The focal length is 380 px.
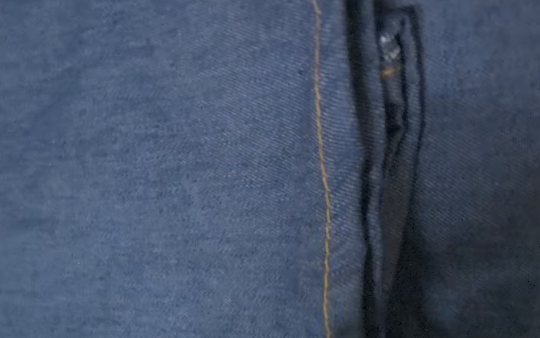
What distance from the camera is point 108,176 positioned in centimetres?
15.0

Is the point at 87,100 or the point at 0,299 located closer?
the point at 87,100

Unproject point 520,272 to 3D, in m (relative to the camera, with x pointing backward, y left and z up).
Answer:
(-0.095, -0.072, -0.028)

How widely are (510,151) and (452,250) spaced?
32 millimetres

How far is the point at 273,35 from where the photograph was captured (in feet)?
0.375

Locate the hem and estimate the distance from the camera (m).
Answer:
[322,142], 0.109 m

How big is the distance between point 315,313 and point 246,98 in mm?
66

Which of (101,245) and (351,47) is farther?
(101,245)

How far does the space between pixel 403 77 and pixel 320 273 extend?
0.061 metres

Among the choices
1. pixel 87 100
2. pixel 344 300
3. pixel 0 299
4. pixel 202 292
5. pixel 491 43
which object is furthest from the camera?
pixel 0 299

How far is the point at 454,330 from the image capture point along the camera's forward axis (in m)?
0.104

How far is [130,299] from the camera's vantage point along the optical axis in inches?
5.79

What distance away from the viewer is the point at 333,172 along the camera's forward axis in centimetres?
10.8

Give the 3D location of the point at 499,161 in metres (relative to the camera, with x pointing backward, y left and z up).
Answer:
(-0.094, -0.064, 0.002)

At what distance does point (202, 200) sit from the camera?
0.432 feet

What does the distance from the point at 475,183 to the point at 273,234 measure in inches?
2.50

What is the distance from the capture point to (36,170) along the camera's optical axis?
16.9 centimetres

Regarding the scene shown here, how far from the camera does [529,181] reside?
9.1cm
